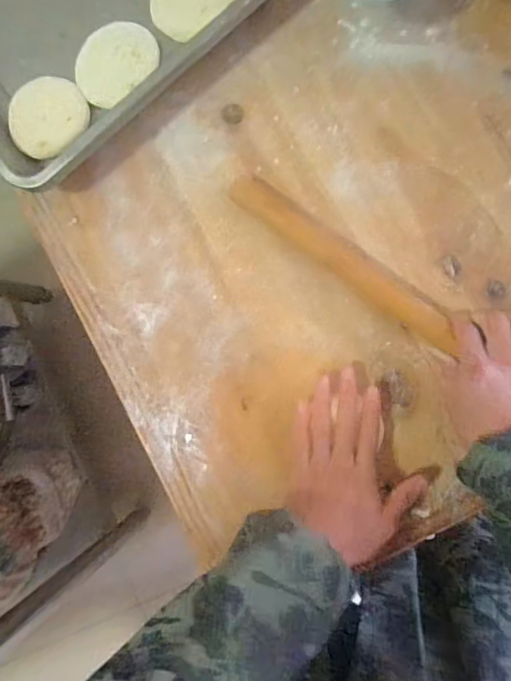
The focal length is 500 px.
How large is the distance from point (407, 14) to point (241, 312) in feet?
1.241

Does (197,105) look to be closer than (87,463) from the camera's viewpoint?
Yes

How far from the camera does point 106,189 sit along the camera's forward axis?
1.891 feet

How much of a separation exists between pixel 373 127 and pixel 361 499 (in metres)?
0.390

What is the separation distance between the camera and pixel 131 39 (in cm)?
54.8

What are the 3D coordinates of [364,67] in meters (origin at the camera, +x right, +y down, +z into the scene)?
(0.122, -0.306, 0.539)

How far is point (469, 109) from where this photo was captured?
516 millimetres

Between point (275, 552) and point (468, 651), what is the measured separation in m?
0.260

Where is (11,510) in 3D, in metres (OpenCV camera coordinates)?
(-0.522, 0.361, 1.132)

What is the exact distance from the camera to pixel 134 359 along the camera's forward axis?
1.885ft

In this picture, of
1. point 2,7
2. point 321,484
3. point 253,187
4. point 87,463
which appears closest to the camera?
point 321,484

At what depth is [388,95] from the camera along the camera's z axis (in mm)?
533

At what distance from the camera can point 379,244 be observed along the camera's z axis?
0.525 meters

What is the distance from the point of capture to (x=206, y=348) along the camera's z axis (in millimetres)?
561

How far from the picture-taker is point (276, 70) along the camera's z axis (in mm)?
554

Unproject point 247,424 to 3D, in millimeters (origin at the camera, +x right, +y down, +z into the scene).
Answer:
(-7, 91, 556)

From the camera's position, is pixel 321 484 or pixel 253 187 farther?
pixel 253 187

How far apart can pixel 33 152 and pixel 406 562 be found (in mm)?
676

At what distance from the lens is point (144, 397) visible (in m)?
0.574

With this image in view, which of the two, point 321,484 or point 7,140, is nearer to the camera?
point 321,484

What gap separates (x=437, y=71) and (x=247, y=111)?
214mm

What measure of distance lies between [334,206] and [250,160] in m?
0.109

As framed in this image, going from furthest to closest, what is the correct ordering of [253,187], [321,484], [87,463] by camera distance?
[87,463], [253,187], [321,484]
